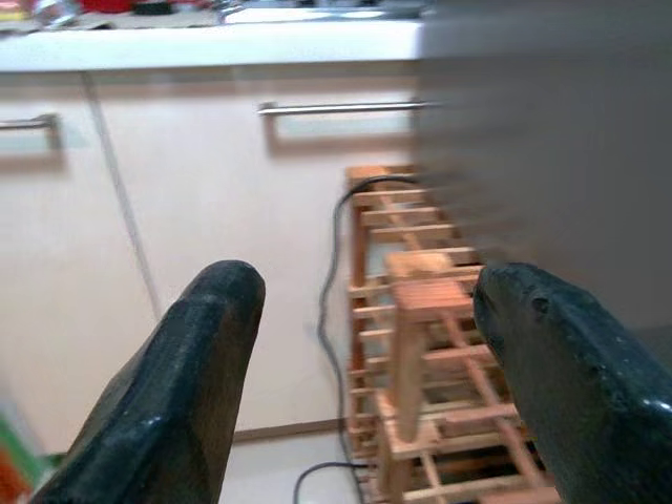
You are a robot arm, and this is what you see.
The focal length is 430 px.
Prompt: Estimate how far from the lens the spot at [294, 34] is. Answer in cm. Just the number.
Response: 46.0

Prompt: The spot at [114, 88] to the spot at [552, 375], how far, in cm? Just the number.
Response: 53.2

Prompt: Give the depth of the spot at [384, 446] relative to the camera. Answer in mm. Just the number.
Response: 467

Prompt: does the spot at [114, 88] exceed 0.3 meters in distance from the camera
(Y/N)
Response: Y

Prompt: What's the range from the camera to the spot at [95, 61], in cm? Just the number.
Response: 44.7

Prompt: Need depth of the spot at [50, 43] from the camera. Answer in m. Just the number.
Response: 0.434

